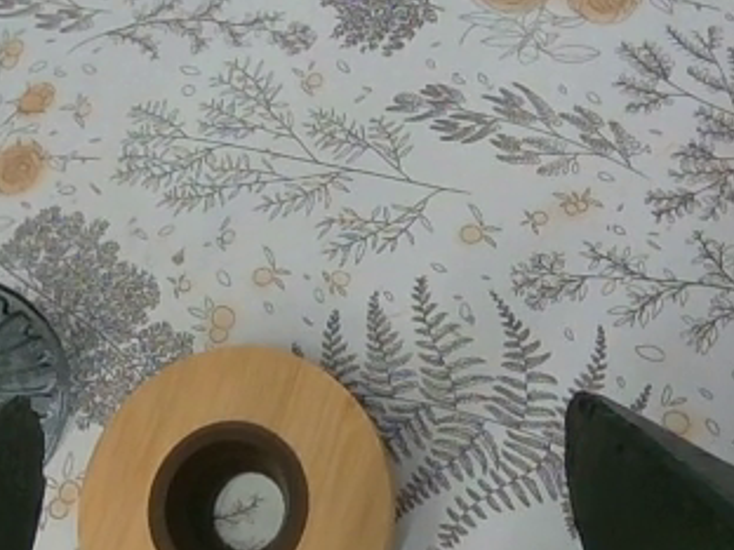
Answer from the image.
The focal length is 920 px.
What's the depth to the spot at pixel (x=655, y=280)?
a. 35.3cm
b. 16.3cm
a
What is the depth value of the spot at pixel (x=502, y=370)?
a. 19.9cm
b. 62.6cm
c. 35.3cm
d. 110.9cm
c
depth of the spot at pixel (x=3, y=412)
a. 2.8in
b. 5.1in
b
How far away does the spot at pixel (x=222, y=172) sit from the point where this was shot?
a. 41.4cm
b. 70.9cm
a
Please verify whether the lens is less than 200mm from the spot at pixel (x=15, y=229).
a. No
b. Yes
a
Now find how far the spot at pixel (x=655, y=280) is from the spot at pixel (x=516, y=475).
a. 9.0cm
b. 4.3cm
a
